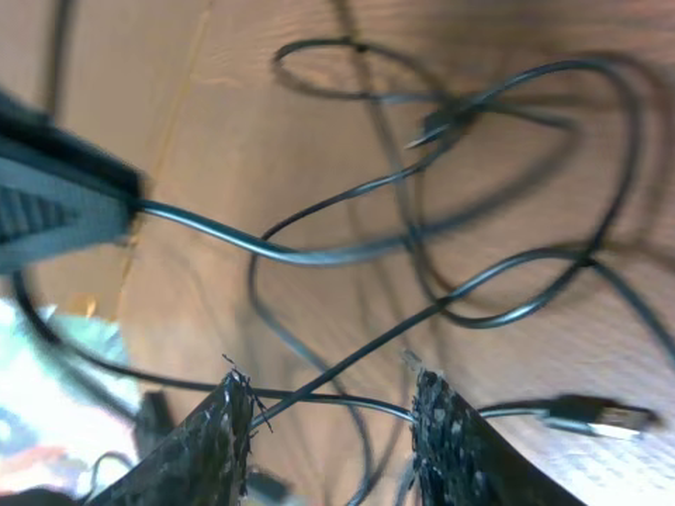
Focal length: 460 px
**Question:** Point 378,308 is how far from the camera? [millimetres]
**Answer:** Estimated at 276 mm.

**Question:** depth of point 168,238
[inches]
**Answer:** It's 26.1 in away.

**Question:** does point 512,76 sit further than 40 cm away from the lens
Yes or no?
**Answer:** No.

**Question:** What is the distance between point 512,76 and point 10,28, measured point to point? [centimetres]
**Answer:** I get 74.0 cm.

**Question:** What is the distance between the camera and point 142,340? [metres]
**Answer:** The camera is 0.663 m from point 142,340.

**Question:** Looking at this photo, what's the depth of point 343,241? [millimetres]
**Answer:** Maybe 317 mm.

